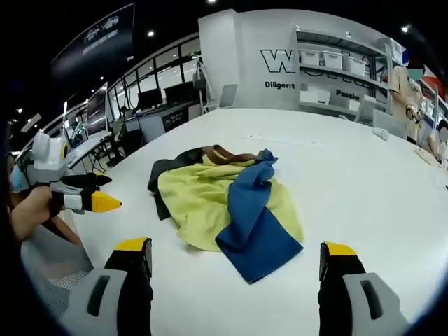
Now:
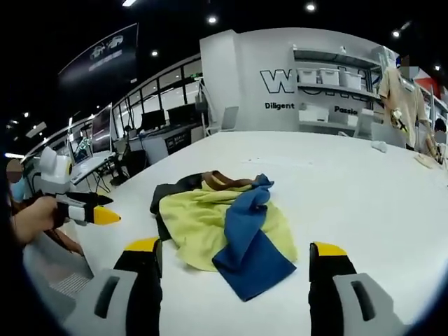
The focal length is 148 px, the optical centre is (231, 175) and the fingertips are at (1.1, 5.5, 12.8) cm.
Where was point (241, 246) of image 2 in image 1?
[246, 224]
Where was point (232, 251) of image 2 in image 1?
[237, 229]
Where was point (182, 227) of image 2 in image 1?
[182, 204]
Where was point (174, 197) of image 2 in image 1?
[174, 172]
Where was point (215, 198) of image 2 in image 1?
[217, 173]
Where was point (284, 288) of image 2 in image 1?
[291, 269]
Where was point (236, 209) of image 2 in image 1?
[239, 185]
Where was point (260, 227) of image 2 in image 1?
[265, 204]
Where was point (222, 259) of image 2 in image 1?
[226, 238]
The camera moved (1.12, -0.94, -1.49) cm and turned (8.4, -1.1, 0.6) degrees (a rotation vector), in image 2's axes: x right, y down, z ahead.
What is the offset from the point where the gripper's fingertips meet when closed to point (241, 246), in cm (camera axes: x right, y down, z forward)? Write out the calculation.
Same point in image 1: (246, 224)
Lens distortion: too large to triangulate
Depth by eye ≈ 19.7 cm
Right of the camera ≈ 1.4 cm
Down from the camera ≈ 10.3 cm
Offset = (right, down, depth) - fingertips = (1.4, 10.3, 19.7) - (1.1, 5.5, 12.8) = (0.3, 4.8, 6.9) cm
Would closing now pinch that exact spot? no
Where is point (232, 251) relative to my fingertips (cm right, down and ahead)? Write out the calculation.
Same point in image 1: (237, 229)
Lens distortion: small
With the camera's turn undone = (237, 229) rotated by (-8.4, 1.1, -0.6) degrees = (241, 255)
Disparity in x = 241 - 232 = 9 px, too small to triangulate
Depth by eye ≈ 19.3 cm
Right of the camera ≈ 0.1 cm
Down from the camera ≈ 11.0 cm
Offset = (right, down, depth) - fingertips = (0.1, 11.0, 19.3) - (1.1, 5.5, 12.8) = (-1.0, 5.5, 6.5) cm
Would closing now pinch that exact spot? no
